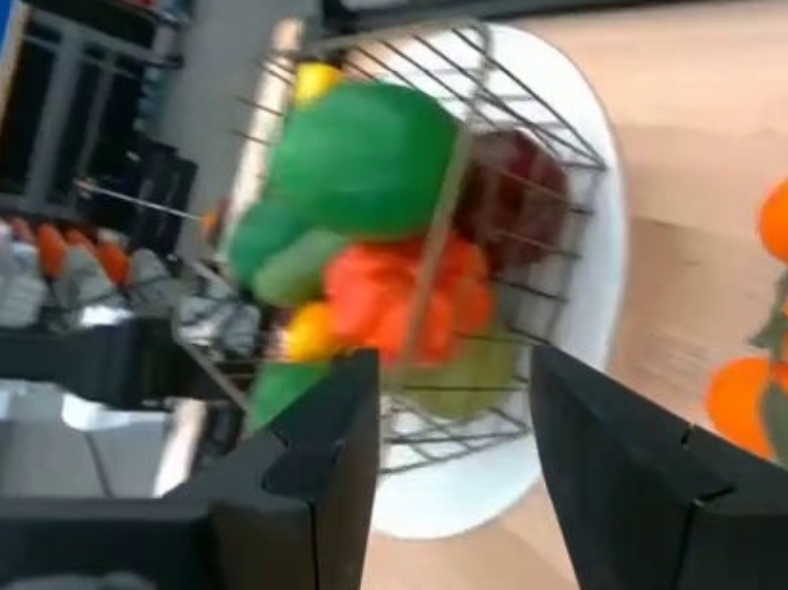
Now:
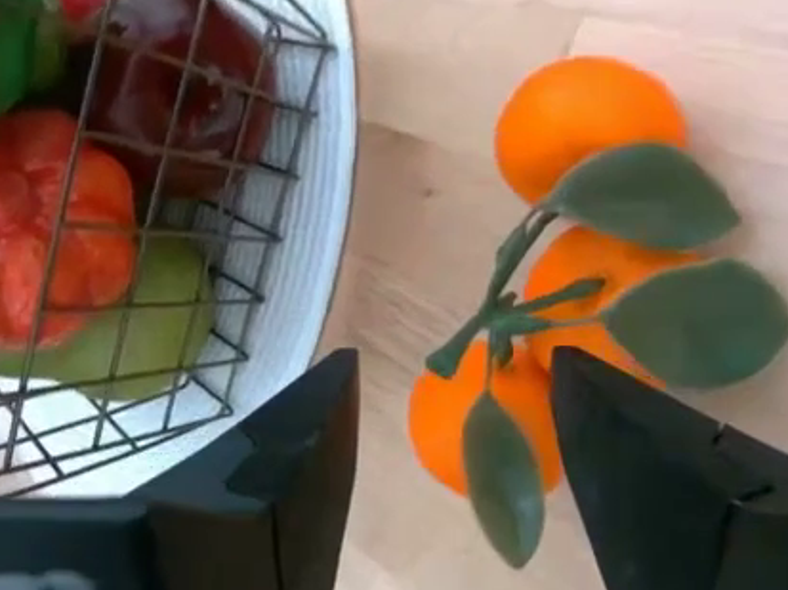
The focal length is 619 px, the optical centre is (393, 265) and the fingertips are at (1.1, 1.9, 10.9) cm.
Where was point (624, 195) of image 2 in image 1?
out of view
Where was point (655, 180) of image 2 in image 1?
out of view
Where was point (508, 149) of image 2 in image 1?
[769, 227]
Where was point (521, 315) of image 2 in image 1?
out of view
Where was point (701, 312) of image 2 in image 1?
out of view
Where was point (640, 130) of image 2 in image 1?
out of view
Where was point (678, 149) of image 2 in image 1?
out of view
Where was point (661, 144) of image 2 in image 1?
out of view
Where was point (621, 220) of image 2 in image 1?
out of view
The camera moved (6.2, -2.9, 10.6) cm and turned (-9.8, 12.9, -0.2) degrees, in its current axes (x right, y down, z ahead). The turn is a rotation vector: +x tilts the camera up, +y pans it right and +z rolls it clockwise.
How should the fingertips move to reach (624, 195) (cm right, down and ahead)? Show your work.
Match in image 1: out of view, so can't triangulate
Depth by eye ≈ 13.1 cm
Right of the camera = (x − centre x) × depth ÷ focal length = (624 − 393) × 13.1 ÷ 619 = 4.9 cm
Down from the camera = (y − centre y) × depth ÷ focal length = (195 − 265) × 13.1 ÷ 619 = -1.5 cm
From the fingertips = (right, down, depth) − fingertips = (4.9, -1.5, 13.1) − (1.1, 1.9, 10.9) = (3.8, -3.4, 2.2) cm
Between the fingers? no
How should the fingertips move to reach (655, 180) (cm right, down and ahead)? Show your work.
Match in image 1: out of view, so can't triangulate
Depth by eye ≈ 13.3 cm
Right of the camera = (x − centre x) × depth ÷ focal length = (655 − 393) × 13.3 ÷ 619 = 5.6 cm
Down from the camera = (y − centre y) × depth ÷ focal length = (180 − 265) × 13.3 ÷ 619 = -1.8 cm
From the fingertips = (right, down, depth) − fingertips = (5.6, -1.8, 13.3) − (1.1, 1.9, 10.9) = (4.5, -3.7, 2.4) cm
Between the fingers? no
